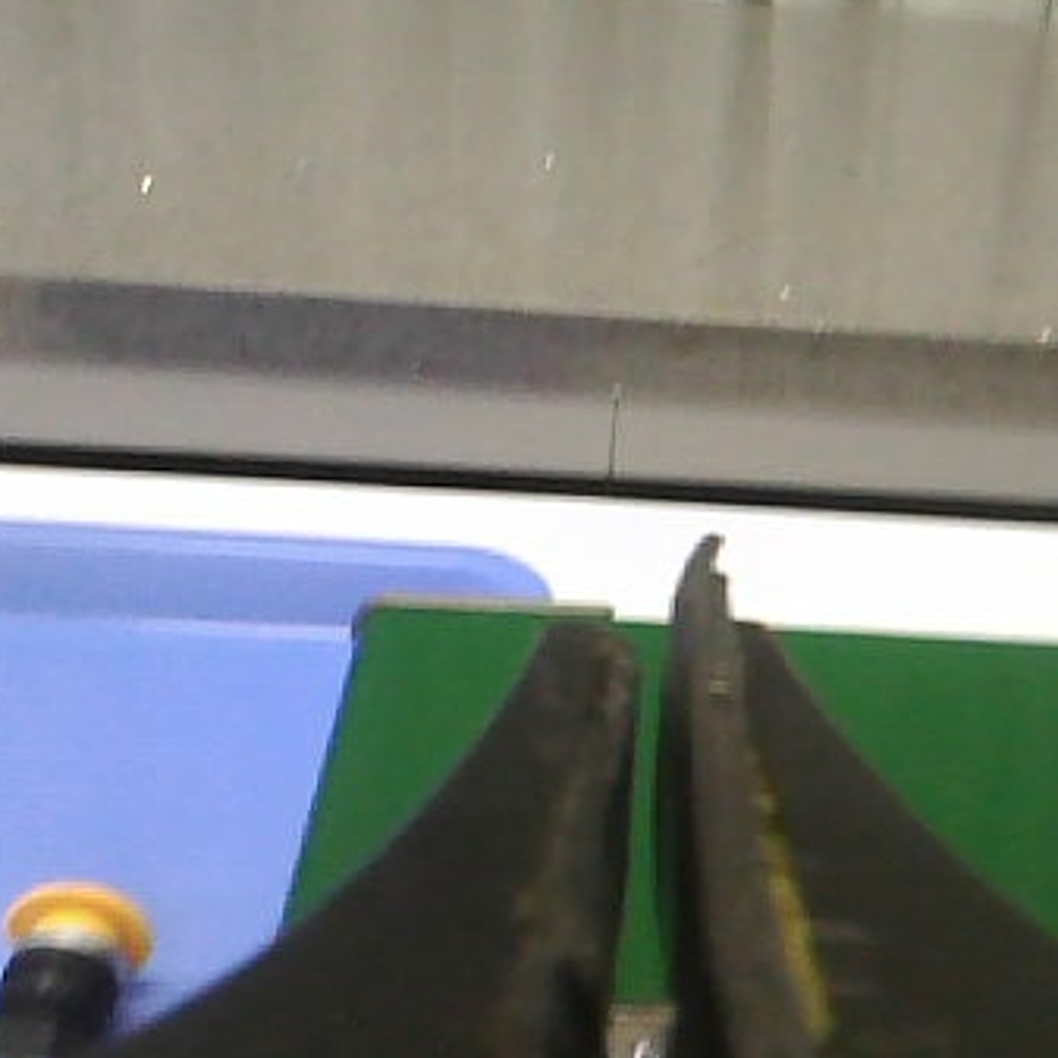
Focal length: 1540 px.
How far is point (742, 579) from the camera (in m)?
0.628
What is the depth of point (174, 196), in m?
0.711
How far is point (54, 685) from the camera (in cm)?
53.3
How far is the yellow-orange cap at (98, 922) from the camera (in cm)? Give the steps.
Actual size ≈ 3.6 cm
Edges: (18, 903), (152, 935)
Size in the image = √((152 − 18)² + (935 − 903)²) = 138 px
Depth = focal length × actual size / size in the image = 1540 × 3.6 / 138 = 40.2 cm
